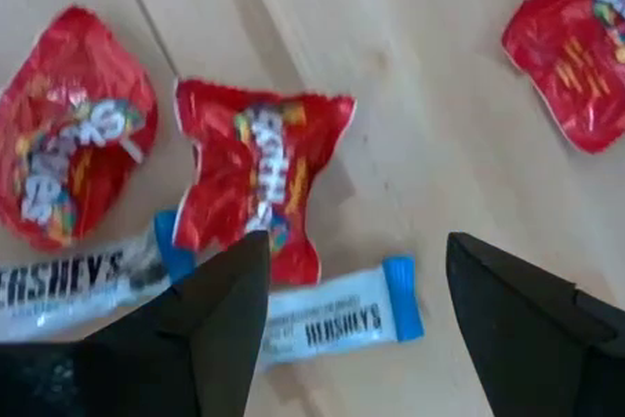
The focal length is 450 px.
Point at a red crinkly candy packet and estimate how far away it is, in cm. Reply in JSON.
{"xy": [57, 148], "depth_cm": 15.3}
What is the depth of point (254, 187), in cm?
16.2
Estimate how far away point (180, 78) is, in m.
0.177
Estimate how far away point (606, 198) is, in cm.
20.3
